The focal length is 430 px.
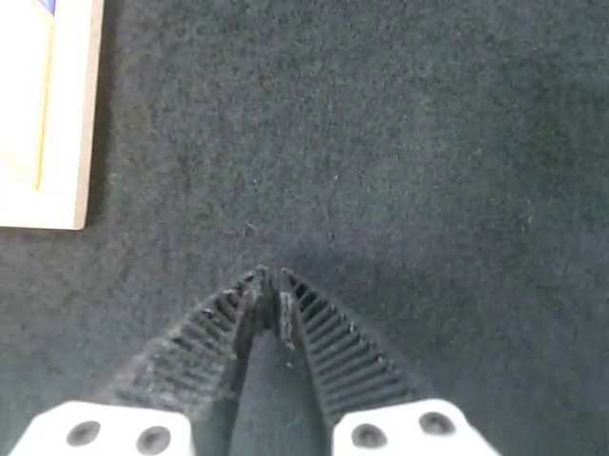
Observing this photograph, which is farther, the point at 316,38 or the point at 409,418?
the point at 316,38

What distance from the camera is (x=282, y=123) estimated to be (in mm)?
136

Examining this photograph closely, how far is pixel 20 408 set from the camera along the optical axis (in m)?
0.127

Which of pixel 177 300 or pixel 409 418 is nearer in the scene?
pixel 409 418

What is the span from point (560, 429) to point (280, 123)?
0.131 m

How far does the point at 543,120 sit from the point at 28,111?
15.9 cm

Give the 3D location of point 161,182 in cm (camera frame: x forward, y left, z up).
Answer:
(13.3, 4.2, 1.2)

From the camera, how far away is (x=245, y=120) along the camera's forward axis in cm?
13.5

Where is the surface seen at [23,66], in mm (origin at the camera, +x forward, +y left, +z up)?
(124, 79, 44)

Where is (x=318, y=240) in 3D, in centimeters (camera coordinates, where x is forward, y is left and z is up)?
(13.4, -0.6, -0.6)

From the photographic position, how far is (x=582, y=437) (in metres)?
0.136

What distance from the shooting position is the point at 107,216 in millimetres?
131

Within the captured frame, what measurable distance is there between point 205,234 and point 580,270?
0.120 meters

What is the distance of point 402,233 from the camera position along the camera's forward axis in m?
0.136

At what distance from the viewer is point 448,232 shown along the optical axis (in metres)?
0.137

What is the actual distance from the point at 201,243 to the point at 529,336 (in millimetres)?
107

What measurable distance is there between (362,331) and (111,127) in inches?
3.76

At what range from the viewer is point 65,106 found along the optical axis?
0.417 ft

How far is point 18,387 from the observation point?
0.416ft

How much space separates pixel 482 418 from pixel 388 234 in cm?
6.4
